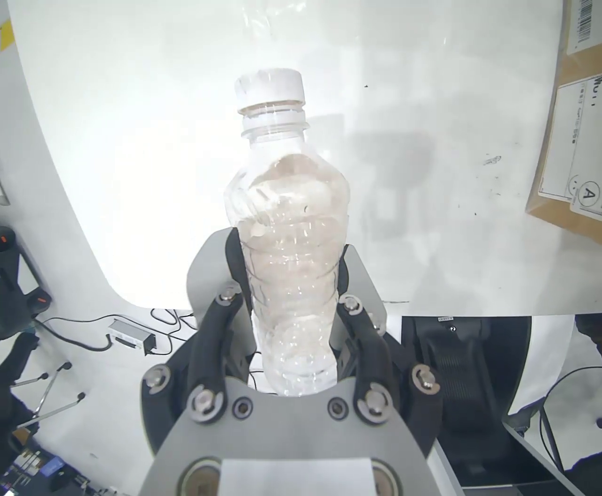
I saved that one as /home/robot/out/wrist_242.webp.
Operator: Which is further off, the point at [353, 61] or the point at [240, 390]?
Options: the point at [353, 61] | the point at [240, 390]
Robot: the point at [353, 61]
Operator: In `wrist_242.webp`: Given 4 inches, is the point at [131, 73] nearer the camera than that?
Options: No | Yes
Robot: No
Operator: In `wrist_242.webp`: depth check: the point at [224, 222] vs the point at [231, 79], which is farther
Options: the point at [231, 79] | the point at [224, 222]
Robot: the point at [224, 222]
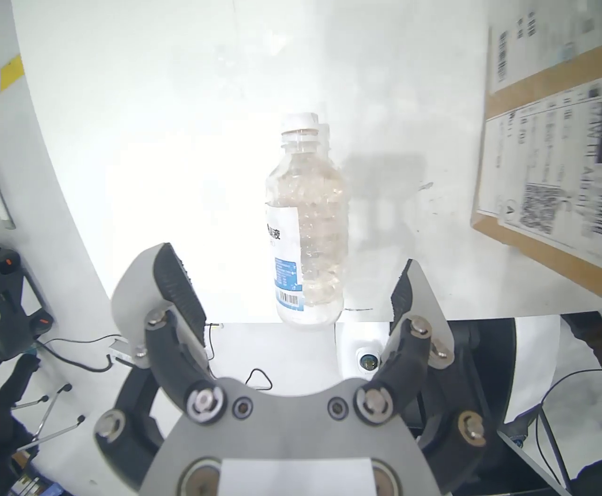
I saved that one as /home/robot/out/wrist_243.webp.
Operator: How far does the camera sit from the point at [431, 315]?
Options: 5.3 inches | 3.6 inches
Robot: 3.6 inches
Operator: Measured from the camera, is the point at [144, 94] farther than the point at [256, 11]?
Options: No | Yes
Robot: Yes
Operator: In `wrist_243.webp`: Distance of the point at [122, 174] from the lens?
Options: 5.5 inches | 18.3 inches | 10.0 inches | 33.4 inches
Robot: 10.0 inches
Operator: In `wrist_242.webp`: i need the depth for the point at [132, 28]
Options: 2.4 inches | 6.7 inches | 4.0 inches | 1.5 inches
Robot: 6.7 inches
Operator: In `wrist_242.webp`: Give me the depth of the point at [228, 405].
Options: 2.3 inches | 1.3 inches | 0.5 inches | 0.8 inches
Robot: 2.3 inches
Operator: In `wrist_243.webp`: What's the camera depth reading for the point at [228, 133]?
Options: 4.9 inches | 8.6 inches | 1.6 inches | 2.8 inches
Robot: 8.6 inches
